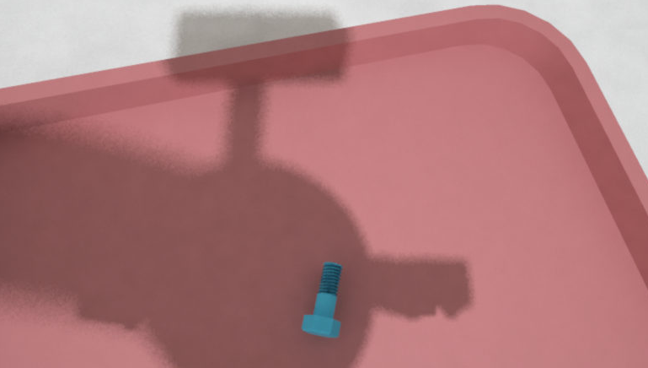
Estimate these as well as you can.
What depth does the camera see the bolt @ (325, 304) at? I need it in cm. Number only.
19.1

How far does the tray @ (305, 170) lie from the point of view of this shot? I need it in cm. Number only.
22.1

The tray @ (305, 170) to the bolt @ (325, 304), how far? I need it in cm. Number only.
6.0

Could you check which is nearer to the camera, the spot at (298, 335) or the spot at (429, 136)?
spot at (298, 335)

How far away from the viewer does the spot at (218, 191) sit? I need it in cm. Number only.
21.5

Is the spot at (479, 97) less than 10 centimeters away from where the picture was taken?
No.

